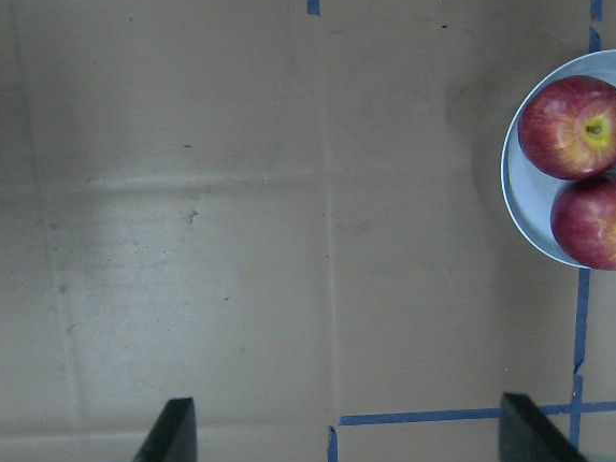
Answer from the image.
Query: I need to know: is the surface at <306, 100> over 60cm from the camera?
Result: no
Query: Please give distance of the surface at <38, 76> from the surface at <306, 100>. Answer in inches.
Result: Just about 9.0in.
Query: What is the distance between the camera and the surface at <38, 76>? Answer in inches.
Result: It's about 16.5in away.
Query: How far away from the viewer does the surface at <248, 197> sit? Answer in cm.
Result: Looks like 44.0cm.
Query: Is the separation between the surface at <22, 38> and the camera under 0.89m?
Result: yes
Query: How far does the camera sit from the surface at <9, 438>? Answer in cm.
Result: 48.2cm or so.
